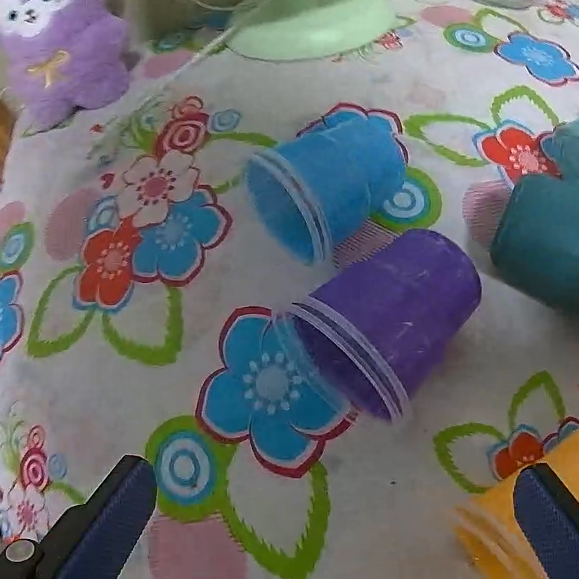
**Question:** Suppose a robot drags the purple plush a little to the left. Relative to the image, is that away from the centre or toward the centre?
**Answer:** away from the centre

**Question:** To stop the purple plush from being pushed sideways into the blue cup near (313, 190), which side of the purple plush should a stopper go on, left or right, as the camera sees it?
**Answer:** right

**Question:** Which of the purple cup near (368, 336) or the purple plush could the wrist camera touch with a longer straight move?
**Answer:** the purple plush

